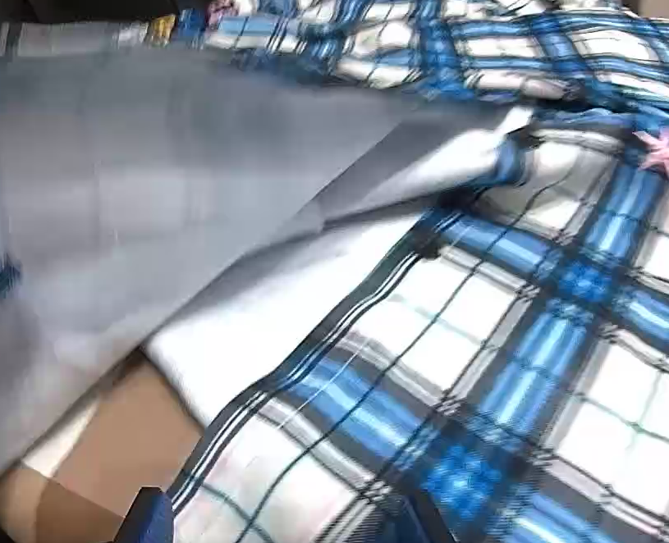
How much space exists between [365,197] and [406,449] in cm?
10.3

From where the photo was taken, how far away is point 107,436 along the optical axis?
6.41 inches

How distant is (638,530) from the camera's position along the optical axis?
0.380 ft

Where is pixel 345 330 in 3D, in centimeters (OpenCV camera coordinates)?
(0.4, 2.1, 18.3)

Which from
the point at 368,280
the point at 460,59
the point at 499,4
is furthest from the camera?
the point at 499,4

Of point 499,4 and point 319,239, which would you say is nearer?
point 319,239

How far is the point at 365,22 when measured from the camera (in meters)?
0.461

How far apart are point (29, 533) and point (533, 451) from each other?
0.575ft

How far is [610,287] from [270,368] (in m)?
0.136

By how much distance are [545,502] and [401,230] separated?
125mm

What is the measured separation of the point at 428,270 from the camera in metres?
0.201

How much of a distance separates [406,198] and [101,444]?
15.6 centimetres

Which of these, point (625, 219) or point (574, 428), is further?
point (625, 219)

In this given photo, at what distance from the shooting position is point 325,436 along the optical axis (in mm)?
153

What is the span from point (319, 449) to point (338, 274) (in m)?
0.075

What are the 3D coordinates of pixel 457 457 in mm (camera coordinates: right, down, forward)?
(38, 54, 143)

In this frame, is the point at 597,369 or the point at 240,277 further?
the point at 240,277

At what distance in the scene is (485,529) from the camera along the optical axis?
4.94 inches

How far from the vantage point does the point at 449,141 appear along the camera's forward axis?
0.668ft

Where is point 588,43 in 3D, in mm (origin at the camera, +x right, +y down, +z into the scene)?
(211, -198, 355)

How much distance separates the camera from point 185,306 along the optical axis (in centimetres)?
19.4

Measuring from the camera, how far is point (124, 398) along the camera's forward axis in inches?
6.88

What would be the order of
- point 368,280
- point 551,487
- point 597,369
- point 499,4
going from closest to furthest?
1. point 551,487
2. point 597,369
3. point 368,280
4. point 499,4
